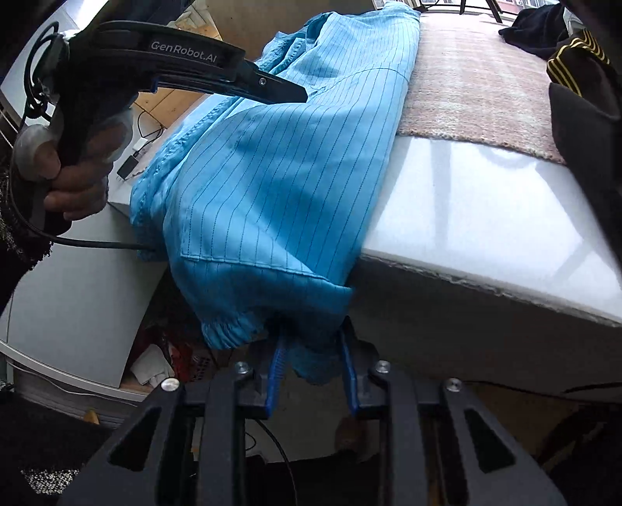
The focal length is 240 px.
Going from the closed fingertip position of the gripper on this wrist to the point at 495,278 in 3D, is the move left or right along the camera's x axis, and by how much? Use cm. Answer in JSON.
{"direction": "right", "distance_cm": 5.7}

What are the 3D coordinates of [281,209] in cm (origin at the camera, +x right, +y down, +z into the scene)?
(-1.2, -2.0, 9.2)

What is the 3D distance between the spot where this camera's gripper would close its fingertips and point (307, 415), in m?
0.707

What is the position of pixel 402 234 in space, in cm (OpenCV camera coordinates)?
(3.3, -0.9, 8.1)

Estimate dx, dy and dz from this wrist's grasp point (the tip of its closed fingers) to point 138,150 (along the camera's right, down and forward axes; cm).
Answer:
(-48.3, -34.1, 36.1)

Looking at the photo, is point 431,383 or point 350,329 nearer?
point 431,383

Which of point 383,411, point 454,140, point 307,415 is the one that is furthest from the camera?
point 307,415

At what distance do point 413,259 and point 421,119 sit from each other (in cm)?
8.4

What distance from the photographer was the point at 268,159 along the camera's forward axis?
0.316 ft

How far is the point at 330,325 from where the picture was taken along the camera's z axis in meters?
0.097

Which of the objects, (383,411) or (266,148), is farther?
(266,148)

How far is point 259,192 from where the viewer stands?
0.094 meters

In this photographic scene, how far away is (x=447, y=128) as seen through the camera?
0.093 m

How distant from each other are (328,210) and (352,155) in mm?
26

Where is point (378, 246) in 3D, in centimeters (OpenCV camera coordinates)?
(2.4, -0.5, 8.3)

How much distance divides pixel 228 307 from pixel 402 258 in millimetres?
71

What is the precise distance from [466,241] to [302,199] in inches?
2.47

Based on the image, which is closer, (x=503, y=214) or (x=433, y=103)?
(x=503, y=214)

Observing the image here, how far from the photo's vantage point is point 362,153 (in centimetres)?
9.0

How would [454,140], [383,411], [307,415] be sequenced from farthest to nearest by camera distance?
[307,415] > [454,140] > [383,411]

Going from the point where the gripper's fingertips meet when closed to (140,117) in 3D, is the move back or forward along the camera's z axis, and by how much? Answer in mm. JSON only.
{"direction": "forward", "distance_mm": 338}

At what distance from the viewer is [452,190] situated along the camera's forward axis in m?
0.079

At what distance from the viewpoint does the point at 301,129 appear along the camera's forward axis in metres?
0.093

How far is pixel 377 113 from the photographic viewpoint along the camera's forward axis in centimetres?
9.6

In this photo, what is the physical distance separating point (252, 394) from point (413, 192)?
0.094 meters

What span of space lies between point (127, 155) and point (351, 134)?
28.21 inches

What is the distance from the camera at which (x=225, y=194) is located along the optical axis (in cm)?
9.4
